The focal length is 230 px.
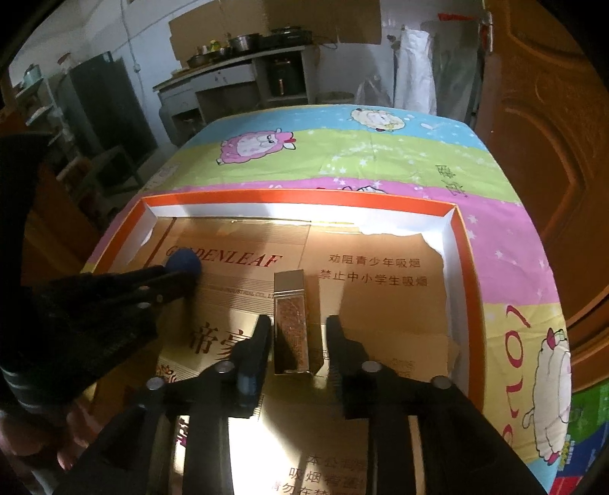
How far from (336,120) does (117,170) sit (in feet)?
7.042

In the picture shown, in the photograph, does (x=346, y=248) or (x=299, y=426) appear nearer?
(x=299, y=426)

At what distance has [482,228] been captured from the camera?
16.6 centimetres

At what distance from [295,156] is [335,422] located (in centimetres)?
26.6

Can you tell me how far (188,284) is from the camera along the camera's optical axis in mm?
156

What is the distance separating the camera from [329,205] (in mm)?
171

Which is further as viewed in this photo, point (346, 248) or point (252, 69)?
point (252, 69)

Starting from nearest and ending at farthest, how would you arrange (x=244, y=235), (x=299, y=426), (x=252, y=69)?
(x=299, y=426) < (x=244, y=235) < (x=252, y=69)

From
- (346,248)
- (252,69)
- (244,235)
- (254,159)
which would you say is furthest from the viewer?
(252,69)

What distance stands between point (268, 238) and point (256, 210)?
2.8cm

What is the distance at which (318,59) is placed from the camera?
49.92 inches

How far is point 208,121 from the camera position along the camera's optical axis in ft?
4.926

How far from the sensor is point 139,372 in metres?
0.128

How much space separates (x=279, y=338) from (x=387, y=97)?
1353 mm

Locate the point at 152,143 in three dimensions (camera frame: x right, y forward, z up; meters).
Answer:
(-1.749, 2.129, 1.394)

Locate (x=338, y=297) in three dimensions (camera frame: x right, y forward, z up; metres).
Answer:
(0.024, 0.145, -0.023)

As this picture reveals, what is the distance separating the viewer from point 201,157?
12.30 inches

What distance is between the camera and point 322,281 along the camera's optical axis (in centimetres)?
15.4

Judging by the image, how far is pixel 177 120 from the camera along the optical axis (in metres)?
1.519

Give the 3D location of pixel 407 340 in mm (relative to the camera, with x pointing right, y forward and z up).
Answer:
(62, 121, -46)

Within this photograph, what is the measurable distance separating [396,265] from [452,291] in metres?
0.044

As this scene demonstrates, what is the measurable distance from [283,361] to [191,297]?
0.090 m

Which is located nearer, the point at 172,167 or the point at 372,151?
the point at 372,151
